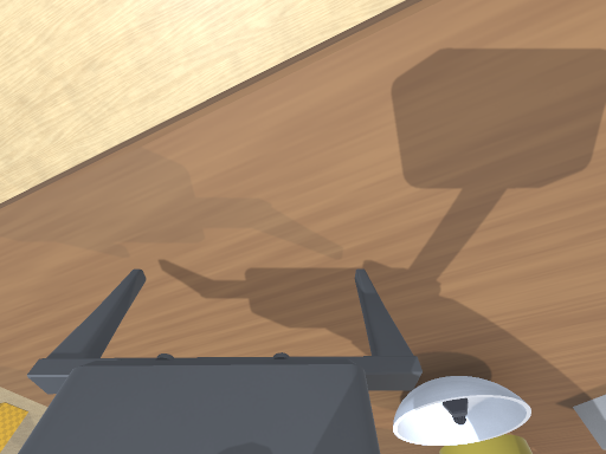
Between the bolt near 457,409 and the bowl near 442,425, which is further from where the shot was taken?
The bowl.

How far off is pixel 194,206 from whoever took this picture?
118 mm.

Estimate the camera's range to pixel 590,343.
183 mm.

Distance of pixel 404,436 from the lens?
220 mm.

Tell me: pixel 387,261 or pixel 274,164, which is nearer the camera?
Pixel 274,164.

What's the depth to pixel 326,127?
99 mm.

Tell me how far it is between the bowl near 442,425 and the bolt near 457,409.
48 mm.

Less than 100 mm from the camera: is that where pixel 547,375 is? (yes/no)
No.

